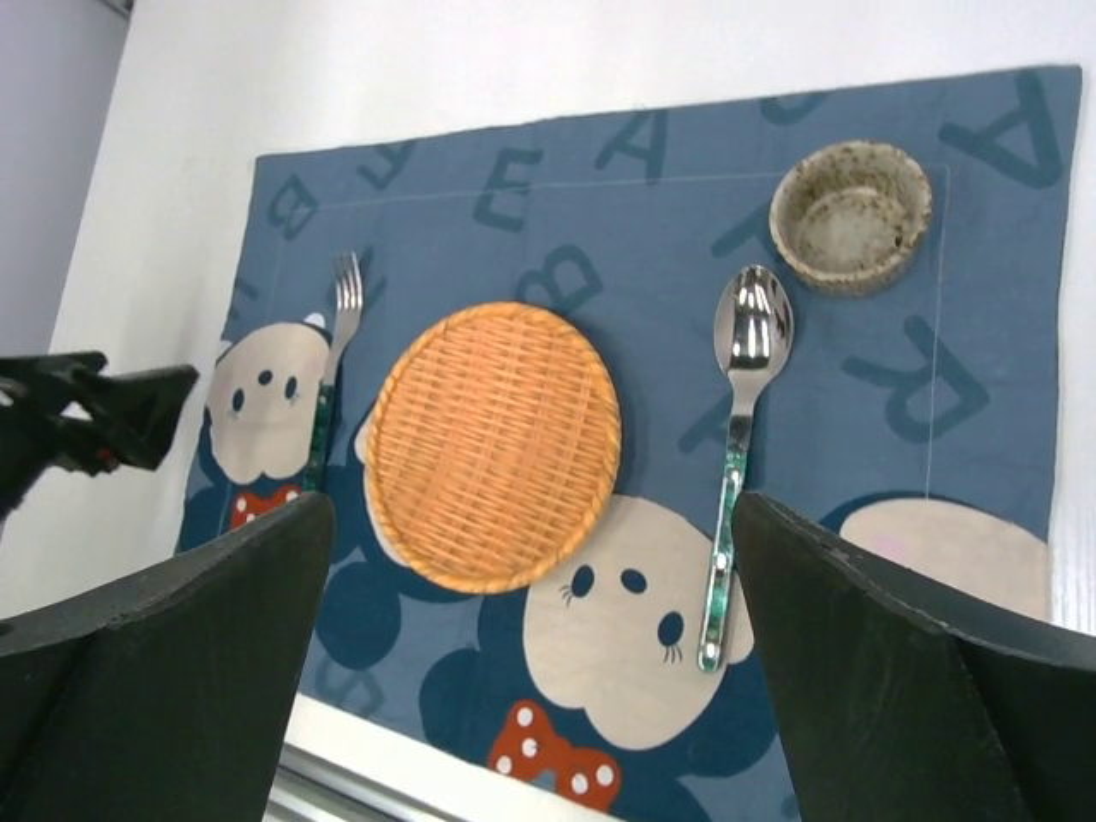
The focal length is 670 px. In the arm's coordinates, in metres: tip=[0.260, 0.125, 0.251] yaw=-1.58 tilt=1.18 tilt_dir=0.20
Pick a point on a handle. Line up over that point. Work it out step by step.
Handle: pixel (721, 569)
Going straight down, the gripper lands at: (732, 559)
Offset right in the picture ≈ -0.005 m
Offset up in the picture ≈ -0.005 m
Picture right, in the arm's axes = (cos(yaw), sin(yaw)) = (cos(-1.58), sin(-1.58)) = (-0.009, -1.000)
Picture up, in the arm's axes = (-sin(yaw), cos(yaw)) = (1.000, -0.009)
Move = offset right · picture right + offset up · picture up = -0.005 · (-0.009, -1.000) + (-0.005) · (1.000, -0.009) = (-0.005, 0.005) m
Target = tip + move = (0.260, 0.125) + (-0.005, 0.005) = (0.255, 0.130) m
Length of the move = √((-0.005)² + 0.005²) = 0.007 m
Lined up already (within 0.02 m)? 0.007 < 0.02, so yes
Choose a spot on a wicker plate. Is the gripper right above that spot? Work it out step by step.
Wicker plate: pixel (492, 440)
Going straight down, the gripper lands at: (732, 559)
Offset right in the picture ≈ -0.144 m
Offset up in the picture ≈ 0.076 m
Picture right, in the arm's axes = (cos(yaw), sin(yaw)) = (cos(-1.58), sin(-1.58)) = (-0.009, -1.000)
Picture up, in the arm's axes = (-sin(yaw), cos(yaw)) = (1.000, -0.009)
Move = offset right · picture right + offset up · picture up = -0.144 · (-0.009, -1.000) + 0.076 · (1.000, -0.009) = (0.077, 0.143) m
Target = tip + move = (0.260, 0.125) + (0.077, 0.143) = (0.337, 0.268) m
Length of the move = √(0.077² + 0.143²) = 0.162 m
Lined up (within 0.02 m)? 0.162 ≥ 0.02, so no
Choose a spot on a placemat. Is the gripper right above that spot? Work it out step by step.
Placemat: pixel (613, 221)
Going straight down, the gripper lands at: (732, 559)
Offset right in the picture ≈ -0.058 m
Offset up in the picture ≈ 0.208 m
Picture right, in the arm's axes = (cos(yaw), sin(yaw)) = (cos(-1.58), sin(-1.58)) = (-0.009, -1.000)
Picture up, in the arm's axes = (-sin(yaw), cos(yaw)) = (1.000, -0.009)
Move = offset right · picture right + offset up · picture up = -0.058 · (-0.009, -1.000) + 0.208 · (1.000, -0.009) = (0.209, 0.056) m
Target = tip + move = (0.260, 0.125) + (0.209, 0.056) = (0.469, 0.181) m
Length of the move = √(0.209² + 0.056²) = 0.216 m
Lined up (within 0.02 m)? 0.216 ≥ 0.02, so no
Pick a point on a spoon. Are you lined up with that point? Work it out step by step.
Spoon: pixel (756, 326)
Going straight down, the gripper lands at: (732, 559)
Offset right in the picture ≈ 0.024 m
Offset up in the picture ≈ 0.117 m
Picture right, in the arm's axes = (cos(yaw), sin(yaw)) = (cos(-1.58), sin(-1.58)) = (-0.009, -1.000)
Picture up, in the arm's axes = (-sin(yaw), cos(yaw)) = (1.000, -0.009)
Move = offset right · picture right + offset up · picture up = 0.024 · (-0.009, -1.000) + 0.117 · (1.000, -0.009) = (0.117, -0.025) m
Target = tip + move = (0.260, 0.125) + (0.117, -0.025) = (0.377, 0.100) m
Length of the move = √(0.117² + (-0.025)²) = 0.120 m
Lined up (within 0.02 m)? 0.120 ≥ 0.02, so no
